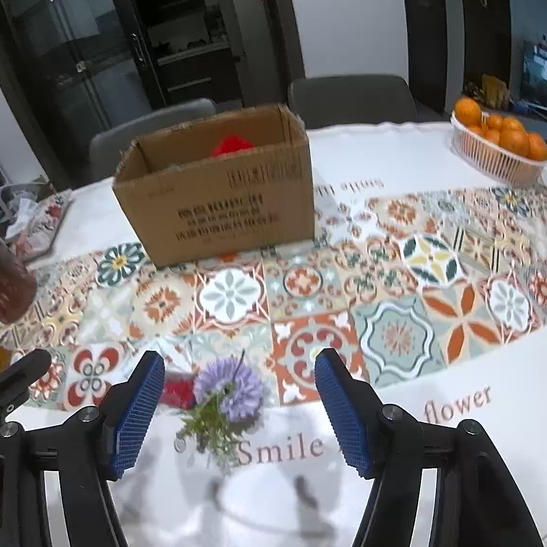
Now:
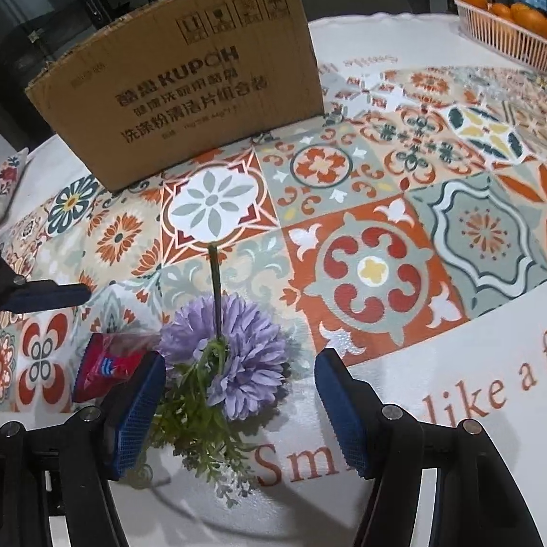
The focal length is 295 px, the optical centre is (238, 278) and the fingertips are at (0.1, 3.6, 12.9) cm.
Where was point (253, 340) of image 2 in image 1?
[246, 383]
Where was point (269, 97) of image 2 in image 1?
[278, 227]
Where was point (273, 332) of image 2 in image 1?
[257, 381]
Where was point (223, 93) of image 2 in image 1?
[248, 222]
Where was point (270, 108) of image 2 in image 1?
[277, 233]
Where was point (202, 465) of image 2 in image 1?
[210, 446]
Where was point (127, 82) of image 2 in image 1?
[187, 204]
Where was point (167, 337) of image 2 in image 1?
[202, 376]
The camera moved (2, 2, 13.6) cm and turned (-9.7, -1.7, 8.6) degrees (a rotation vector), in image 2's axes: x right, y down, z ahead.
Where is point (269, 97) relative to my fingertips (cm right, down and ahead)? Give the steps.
Same point in image 1: (278, 227)
Lens distortion: too large to triangulate
Estimated depth ≈ 21.7 cm
Right of the camera ≈ 2.7 cm
Down from the camera ≈ -15.5 cm
Offset = (right, down, depth) − fingertips = (2.7, -15.5, 21.7) − (0.1, 3.6, 12.9) = (2.6, -19.1, 8.8) cm
If I closed now, would that point be between the fingertips? no
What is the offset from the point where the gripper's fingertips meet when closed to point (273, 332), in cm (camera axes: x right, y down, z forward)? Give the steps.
Same point in image 1: (257, 381)
Lens distortion: small
With the camera's turn undone = (257, 381) rotated by (9.7, 1.7, -8.6) degrees = (276, 324)
Disparity in y = 324 − 332 = -8 px, too small to triangulate
Estimated depth ≈ 13.7 cm
Right of the camera = (x − centre x) × depth / focal length = (273 − 238) × 13.7 / 295 = 1.6 cm
Down from the camera = (y − centre y) × depth / focal length = (332 − 278) × 13.7 / 295 = 2.5 cm
Offset = (right, down, depth) − fingertips = (1.6, 2.5, 13.7) − (0.1, 3.6, 12.9) = (1.5, -1.1, 0.8) cm
If I closed now, would that point be between the fingertips? maybe
